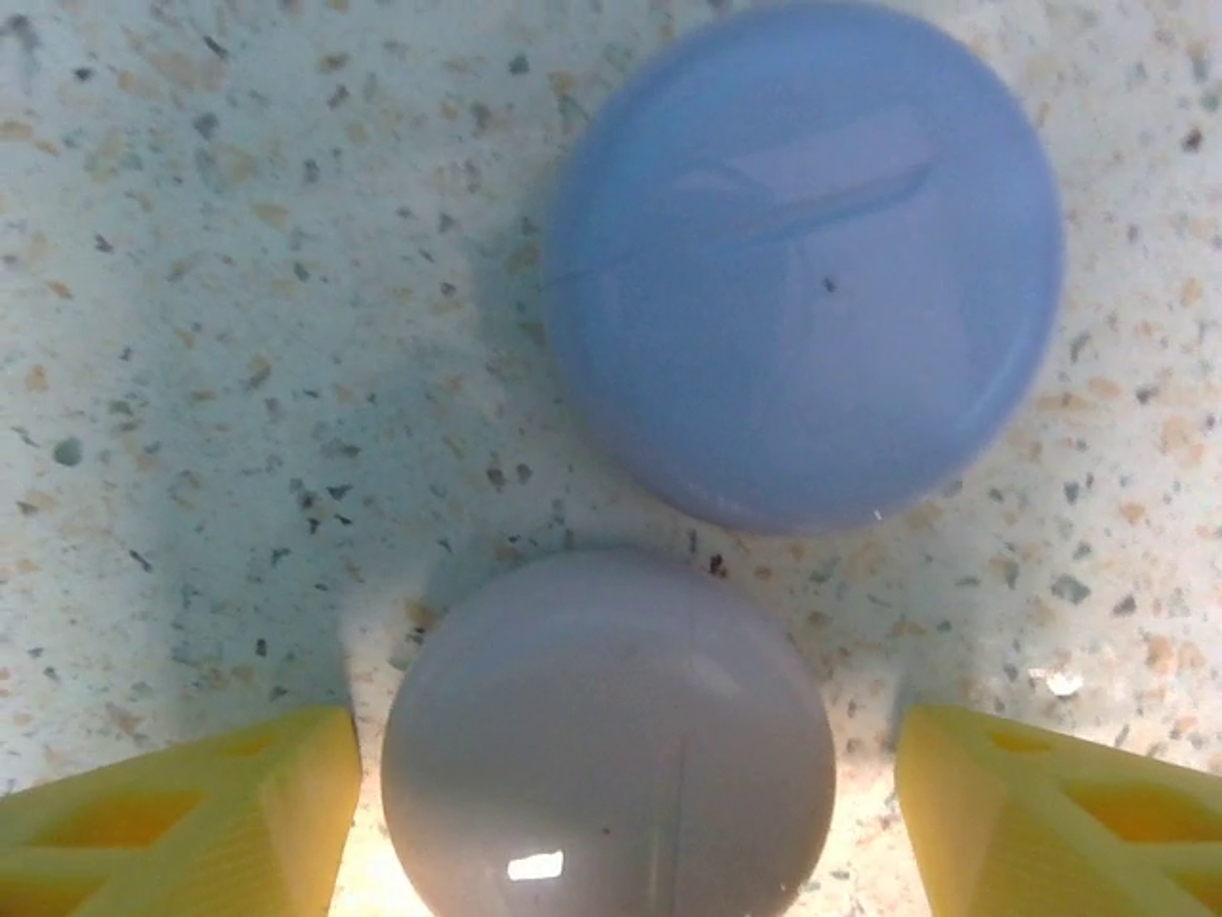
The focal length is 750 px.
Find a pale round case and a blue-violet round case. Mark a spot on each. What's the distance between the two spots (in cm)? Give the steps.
Pale round case: pixel (608, 747), depth ≈ 7.5 cm
Blue-violet round case: pixel (802, 258), depth ≈ 6.4 cm
Gap across the image ≈ 4.9 cm
Depth gap = 7.5 - 6.4 = 1.1 cm
Total distance = sqrt(gap across the image^2 + depth gap^2) = sqrt(4.9^2 + 1.1^2) = 5.0 cm
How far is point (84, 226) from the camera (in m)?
0.081
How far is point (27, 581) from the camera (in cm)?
8.9
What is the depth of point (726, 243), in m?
0.064
